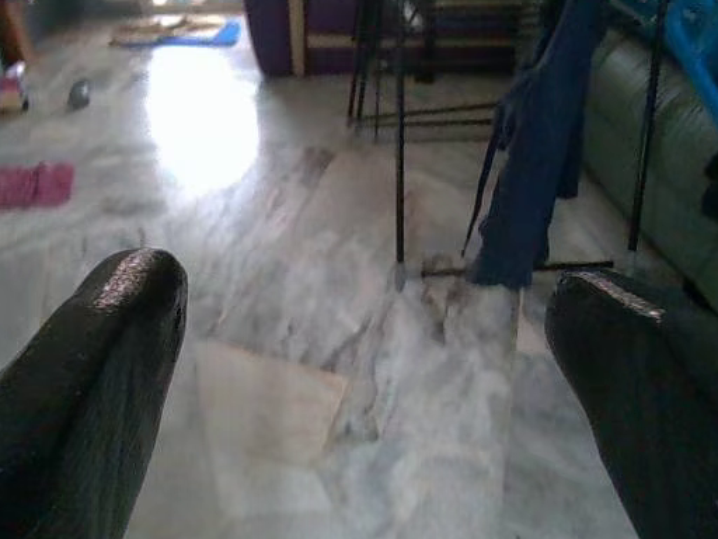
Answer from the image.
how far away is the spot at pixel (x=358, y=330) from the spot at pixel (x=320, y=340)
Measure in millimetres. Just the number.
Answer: 82
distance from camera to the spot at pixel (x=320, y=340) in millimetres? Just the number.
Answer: 1156
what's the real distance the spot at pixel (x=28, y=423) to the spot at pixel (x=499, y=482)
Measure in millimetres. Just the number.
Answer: 982
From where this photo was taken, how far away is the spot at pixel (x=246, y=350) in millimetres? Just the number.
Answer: 1127
